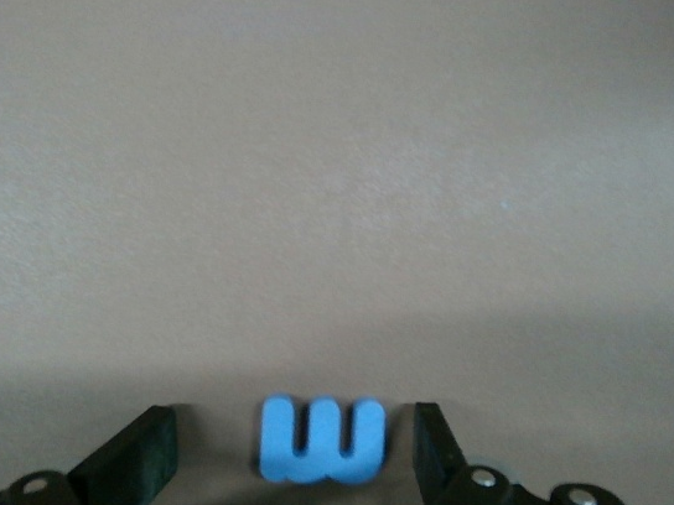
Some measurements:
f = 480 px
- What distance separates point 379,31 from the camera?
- Depth: 16.2cm.
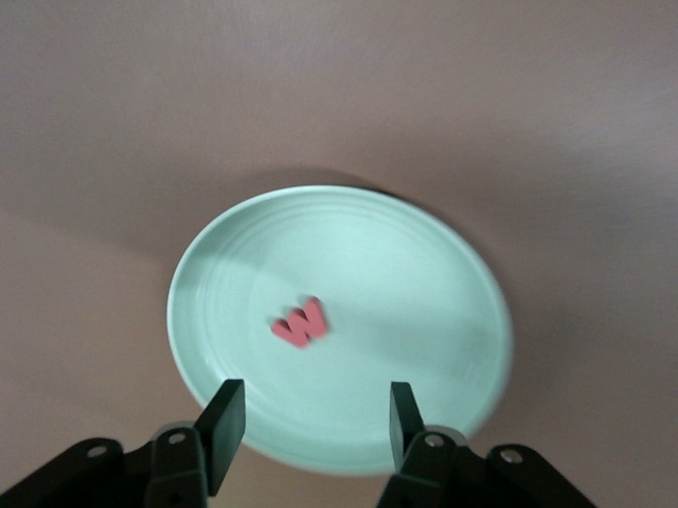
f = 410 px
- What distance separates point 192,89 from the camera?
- Depth: 21.6cm.
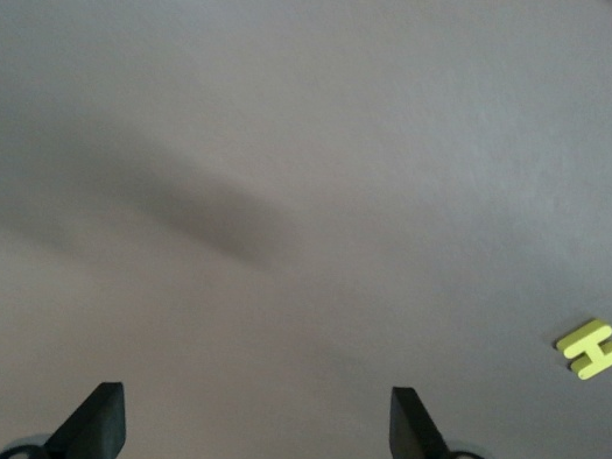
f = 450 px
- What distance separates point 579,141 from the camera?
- Depth: 25.6cm.
